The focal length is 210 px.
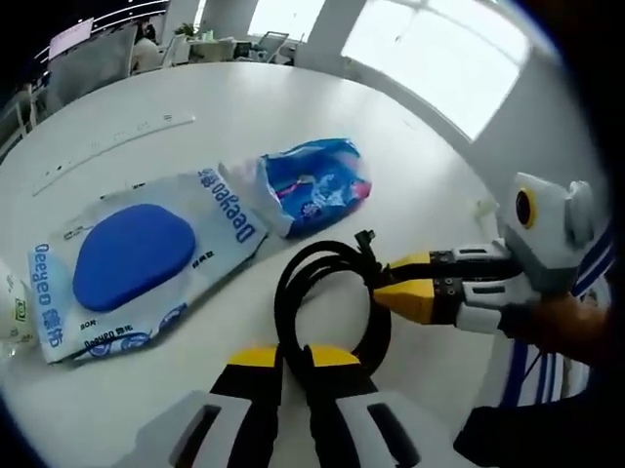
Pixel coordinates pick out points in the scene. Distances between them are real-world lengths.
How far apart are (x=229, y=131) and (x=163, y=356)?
27.4 cm

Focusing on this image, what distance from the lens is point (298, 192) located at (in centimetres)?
18.8

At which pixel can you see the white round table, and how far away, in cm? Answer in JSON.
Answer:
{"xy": [411, 176], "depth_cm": 31.7}

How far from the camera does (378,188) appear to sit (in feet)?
0.857

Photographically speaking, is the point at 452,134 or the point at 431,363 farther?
the point at 452,134

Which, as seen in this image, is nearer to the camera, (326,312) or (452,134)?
(326,312)

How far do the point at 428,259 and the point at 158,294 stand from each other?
0.218m

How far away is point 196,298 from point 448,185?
1.670 feet

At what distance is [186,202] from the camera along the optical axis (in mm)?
171

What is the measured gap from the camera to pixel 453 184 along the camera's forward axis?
0.400 meters

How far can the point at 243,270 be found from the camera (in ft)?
0.514

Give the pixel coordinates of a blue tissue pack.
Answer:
(318,180)

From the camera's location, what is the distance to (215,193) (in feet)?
0.595

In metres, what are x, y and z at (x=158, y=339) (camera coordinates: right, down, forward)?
(-0.106, 0.067, 0.111)

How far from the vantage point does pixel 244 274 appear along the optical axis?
0.155m

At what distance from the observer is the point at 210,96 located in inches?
11.66

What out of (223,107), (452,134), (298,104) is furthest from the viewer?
(452,134)

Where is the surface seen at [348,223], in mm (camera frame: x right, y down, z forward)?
(45, -24, 211)

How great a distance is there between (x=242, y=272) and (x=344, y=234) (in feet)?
0.342
